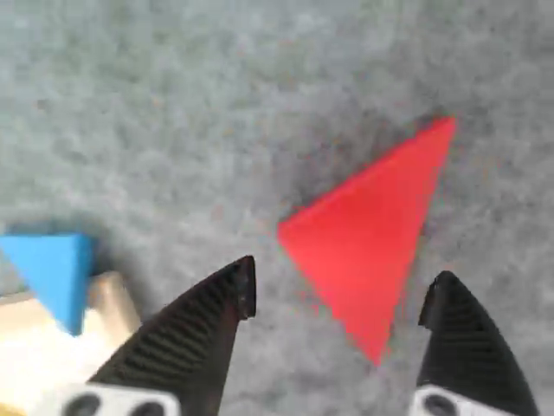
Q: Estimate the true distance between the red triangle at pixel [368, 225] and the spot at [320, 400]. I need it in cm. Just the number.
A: 8.7
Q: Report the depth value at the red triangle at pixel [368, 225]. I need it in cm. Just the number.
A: 13.4
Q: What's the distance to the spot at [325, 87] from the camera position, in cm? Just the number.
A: 12.6
